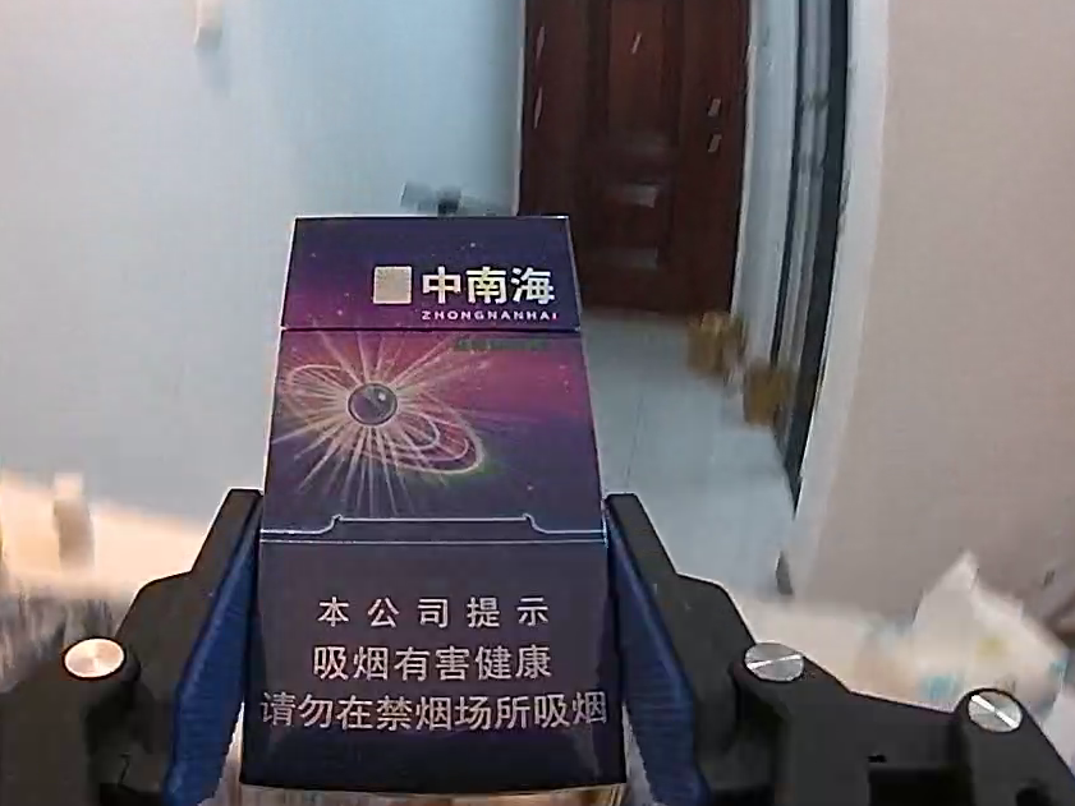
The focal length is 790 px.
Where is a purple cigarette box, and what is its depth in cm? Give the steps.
Location: (435, 516)
Edge pixels: (261, 507), (601, 507)
Size in pixels = 601 - 261 = 340 px
Physical size ≈ 4.7 cm
Distance = focal length × physical size / size in pixels = 790 × 4.7 / 340 = 10.9 cm
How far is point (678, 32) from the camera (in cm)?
376.0
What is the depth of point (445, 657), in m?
0.092
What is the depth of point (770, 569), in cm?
185.5
